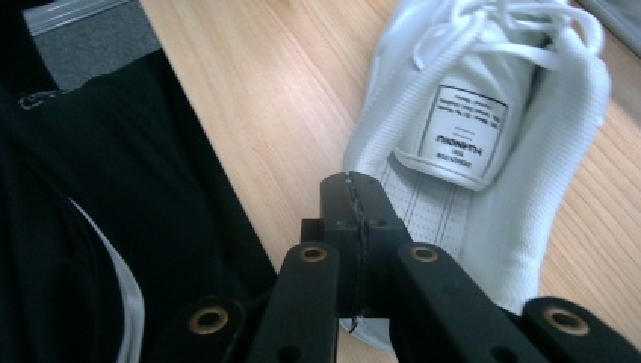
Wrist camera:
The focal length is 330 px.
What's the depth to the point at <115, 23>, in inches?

Looks like 42.2 in.

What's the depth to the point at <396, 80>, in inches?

Looks like 6.4 in.

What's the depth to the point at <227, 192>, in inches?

Looks like 11.7 in.

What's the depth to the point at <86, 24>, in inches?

Looks like 42.0 in.

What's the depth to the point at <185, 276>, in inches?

Looks like 10.9 in.

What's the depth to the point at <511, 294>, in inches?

Looks like 5.0 in.

